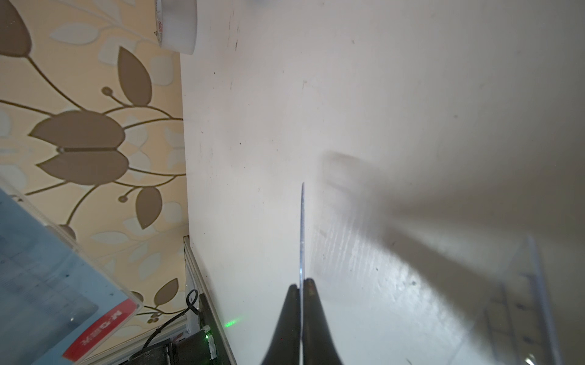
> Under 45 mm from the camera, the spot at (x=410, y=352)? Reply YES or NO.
NO
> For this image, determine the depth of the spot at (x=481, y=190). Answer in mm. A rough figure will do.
72 mm
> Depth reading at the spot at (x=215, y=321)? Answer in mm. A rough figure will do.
395 mm
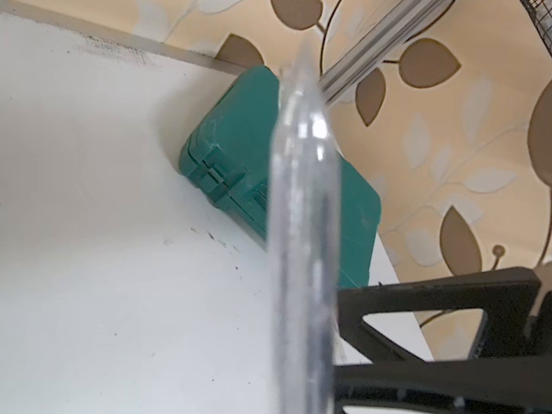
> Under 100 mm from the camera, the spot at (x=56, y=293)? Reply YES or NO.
NO
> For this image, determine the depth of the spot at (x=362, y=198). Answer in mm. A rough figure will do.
593 mm
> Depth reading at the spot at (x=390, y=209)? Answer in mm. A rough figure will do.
768 mm
